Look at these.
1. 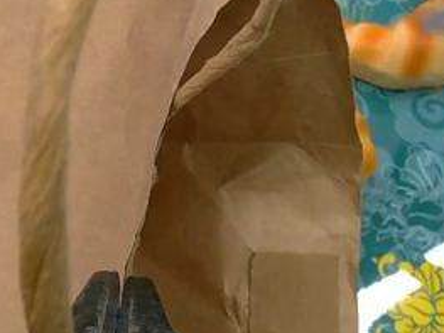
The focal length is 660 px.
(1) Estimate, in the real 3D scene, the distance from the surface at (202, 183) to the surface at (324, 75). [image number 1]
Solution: Roughly 7.9 centimetres
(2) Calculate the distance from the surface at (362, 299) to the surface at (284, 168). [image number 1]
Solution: Roughly 11.8 centimetres
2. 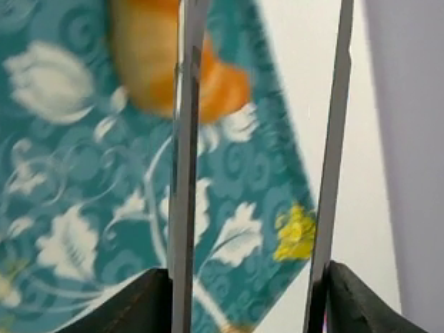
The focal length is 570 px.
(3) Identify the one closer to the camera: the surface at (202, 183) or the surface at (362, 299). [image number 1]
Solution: The surface at (202, 183)
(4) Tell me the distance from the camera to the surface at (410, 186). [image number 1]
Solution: Roughly 40.3 centimetres
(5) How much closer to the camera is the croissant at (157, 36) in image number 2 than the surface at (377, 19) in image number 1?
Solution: 16.7 centimetres
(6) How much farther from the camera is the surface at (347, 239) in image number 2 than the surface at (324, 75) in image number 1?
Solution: 29.7 centimetres
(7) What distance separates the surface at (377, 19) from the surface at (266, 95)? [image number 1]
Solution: Roughly 23.3 centimetres
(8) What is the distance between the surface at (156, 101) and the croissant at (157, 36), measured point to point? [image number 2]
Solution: Roughly 3.5 centimetres
